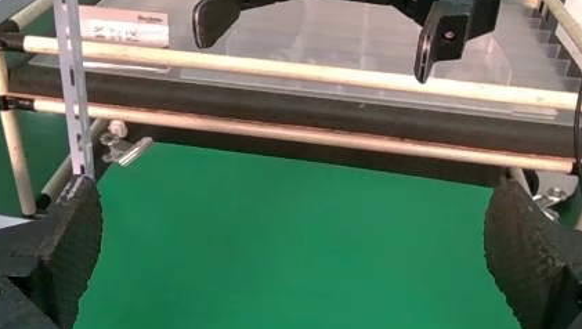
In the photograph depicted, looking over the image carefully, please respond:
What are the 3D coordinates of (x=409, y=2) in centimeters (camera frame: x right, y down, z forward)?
(6.0, -8.3, 30.9)

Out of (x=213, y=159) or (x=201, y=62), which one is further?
(x=201, y=62)

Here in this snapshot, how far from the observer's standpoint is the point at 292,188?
78.8cm

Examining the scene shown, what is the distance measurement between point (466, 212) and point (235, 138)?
0.462 metres

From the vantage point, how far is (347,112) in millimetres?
1022

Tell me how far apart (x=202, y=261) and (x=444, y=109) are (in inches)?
21.72

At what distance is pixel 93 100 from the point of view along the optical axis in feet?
3.512

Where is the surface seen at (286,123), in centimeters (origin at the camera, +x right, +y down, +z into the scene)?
(-0.8, -7.0, 103.6)

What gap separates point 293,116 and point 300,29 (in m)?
0.279

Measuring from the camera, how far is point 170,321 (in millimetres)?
595

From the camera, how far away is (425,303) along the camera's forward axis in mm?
647

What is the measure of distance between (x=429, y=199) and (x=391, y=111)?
271mm

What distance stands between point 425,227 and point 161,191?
0.333 metres

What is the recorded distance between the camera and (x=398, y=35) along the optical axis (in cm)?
125.3

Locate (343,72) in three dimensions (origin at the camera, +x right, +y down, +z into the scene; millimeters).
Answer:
(81, -145, 952)

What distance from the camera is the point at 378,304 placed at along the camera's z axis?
2.096 feet

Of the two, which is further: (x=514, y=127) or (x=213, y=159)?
(x=514, y=127)

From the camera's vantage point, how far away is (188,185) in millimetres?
776

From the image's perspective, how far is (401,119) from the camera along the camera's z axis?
1011mm

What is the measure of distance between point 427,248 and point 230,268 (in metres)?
0.235

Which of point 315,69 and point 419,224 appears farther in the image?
point 315,69
